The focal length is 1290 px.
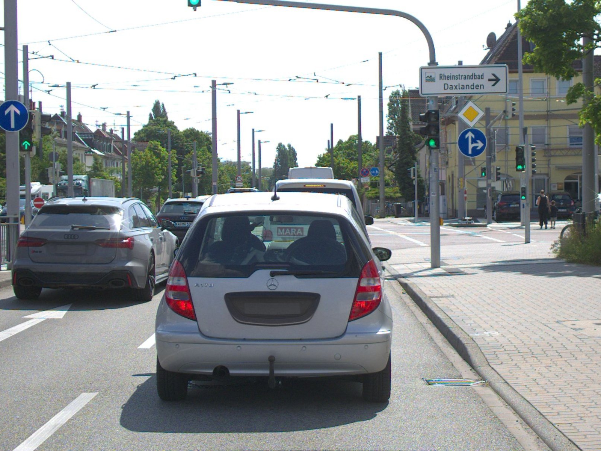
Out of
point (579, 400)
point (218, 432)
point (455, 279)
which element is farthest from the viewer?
point (455, 279)

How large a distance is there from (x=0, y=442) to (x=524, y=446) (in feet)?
10.8

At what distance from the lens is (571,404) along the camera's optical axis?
9.45m

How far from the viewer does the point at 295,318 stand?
8990 mm

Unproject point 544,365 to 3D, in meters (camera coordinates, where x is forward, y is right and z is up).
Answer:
(11.50, 2.18, -1.24)

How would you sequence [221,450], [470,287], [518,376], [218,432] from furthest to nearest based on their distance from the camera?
[470,287] → [518,376] → [218,432] → [221,450]

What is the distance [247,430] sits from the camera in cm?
842

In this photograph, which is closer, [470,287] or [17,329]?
[17,329]

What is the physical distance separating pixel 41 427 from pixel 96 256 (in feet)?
28.7

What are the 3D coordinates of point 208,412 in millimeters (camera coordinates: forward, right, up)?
(9257, -661, -1334)

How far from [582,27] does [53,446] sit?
22315 mm

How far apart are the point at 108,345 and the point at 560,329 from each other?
187 inches

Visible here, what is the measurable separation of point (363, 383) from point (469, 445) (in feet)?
4.10

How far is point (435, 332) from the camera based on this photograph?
48.1ft

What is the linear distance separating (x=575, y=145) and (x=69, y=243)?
64399 mm

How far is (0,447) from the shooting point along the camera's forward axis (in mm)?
7850

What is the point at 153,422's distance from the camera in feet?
28.6

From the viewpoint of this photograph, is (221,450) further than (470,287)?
No

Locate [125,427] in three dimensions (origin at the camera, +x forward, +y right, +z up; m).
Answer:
(8.64, -1.17, -1.34)

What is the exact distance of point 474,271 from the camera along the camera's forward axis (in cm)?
2431

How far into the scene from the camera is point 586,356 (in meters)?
11.8

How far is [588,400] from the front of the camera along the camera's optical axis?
9565 millimetres

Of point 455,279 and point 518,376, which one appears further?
point 455,279
